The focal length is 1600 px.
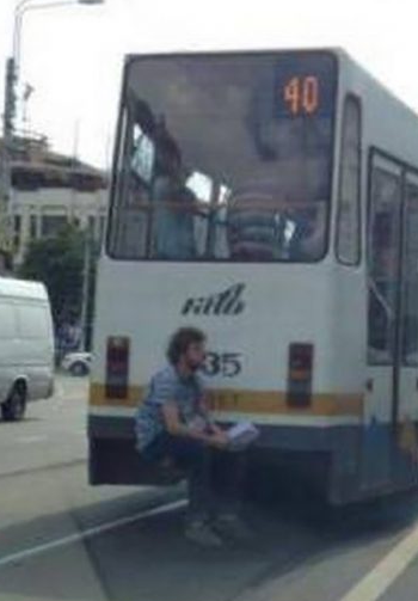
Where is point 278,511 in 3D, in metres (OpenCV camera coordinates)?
(0.56, 1.69, 12.82)

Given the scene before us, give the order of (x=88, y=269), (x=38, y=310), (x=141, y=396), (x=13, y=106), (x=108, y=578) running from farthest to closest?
(x=88, y=269)
(x=13, y=106)
(x=38, y=310)
(x=141, y=396)
(x=108, y=578)

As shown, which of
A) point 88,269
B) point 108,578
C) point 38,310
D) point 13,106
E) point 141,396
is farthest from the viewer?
point 88,269

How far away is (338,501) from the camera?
36.3 feet

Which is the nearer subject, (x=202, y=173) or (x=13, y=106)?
(x=202, y=173)

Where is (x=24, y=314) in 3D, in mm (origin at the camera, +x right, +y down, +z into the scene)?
(-3088, 240, 26919)

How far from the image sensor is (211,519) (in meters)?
11.3

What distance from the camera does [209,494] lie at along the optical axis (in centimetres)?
1117

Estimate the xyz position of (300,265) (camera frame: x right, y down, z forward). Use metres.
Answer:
(0.64, -0.24, 11.16)

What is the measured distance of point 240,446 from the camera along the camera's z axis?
10885 millimetres

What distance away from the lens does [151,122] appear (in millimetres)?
11742

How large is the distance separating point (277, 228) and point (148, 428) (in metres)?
1.68

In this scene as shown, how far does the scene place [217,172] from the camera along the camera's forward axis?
11497 mm

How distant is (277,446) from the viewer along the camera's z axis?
11.0 metres

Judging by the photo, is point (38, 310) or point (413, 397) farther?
point (38, 310)

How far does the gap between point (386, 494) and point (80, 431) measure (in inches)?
477

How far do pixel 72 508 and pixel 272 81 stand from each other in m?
4.06

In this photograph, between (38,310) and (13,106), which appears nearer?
(38,310)

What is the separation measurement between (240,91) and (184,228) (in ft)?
3.49

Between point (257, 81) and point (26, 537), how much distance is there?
362 cm

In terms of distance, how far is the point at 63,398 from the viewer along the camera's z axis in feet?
130

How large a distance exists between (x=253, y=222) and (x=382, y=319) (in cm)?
139

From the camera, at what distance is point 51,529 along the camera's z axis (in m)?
11.7
